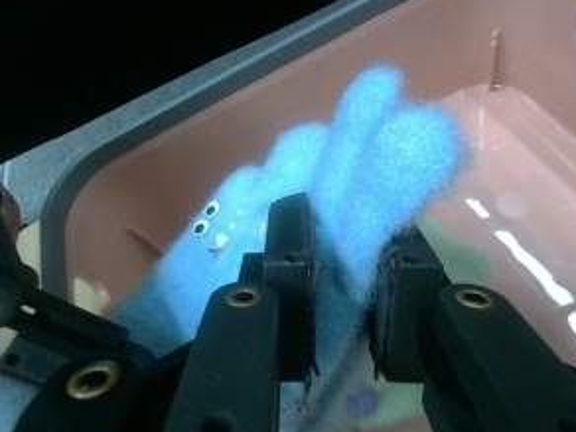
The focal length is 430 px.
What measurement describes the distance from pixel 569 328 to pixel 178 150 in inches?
8.01

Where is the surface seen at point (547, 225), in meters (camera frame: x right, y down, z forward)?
(0.128, 0.005, 0.210)

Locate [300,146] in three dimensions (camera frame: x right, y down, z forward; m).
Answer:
(0.003, -0.018, 0.114)

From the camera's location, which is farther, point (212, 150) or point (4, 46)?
point (4, 46)

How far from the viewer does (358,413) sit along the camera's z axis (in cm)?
16.1

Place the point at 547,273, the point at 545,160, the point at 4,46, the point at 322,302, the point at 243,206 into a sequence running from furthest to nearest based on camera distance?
the point at 4,46
the point at 545,160
the point at 547,273
the point at 243,206
the point at 322,302

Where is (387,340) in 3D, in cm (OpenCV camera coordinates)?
(1.8, 2.3, 8.0)

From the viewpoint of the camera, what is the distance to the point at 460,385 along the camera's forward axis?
0.064m

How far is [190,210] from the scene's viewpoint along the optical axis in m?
0.259

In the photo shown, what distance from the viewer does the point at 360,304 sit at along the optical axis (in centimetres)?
8.6

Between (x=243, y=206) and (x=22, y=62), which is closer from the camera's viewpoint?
(x=243, y=206)

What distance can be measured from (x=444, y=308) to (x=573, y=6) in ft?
0.642

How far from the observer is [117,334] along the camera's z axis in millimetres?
98

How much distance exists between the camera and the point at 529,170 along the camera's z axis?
0.228m

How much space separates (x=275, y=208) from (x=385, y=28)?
0.539ft

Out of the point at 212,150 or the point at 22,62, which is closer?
the point at 212,150

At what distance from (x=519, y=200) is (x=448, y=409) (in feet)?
0.611

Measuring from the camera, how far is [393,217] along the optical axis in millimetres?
84

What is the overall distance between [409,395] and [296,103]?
0.152 m

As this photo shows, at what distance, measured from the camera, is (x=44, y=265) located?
0.191m

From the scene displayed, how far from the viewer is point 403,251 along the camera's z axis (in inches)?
3.13

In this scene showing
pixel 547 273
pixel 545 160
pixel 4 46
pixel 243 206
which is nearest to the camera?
pixel 243 206

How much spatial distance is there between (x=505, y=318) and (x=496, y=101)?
0.227 m
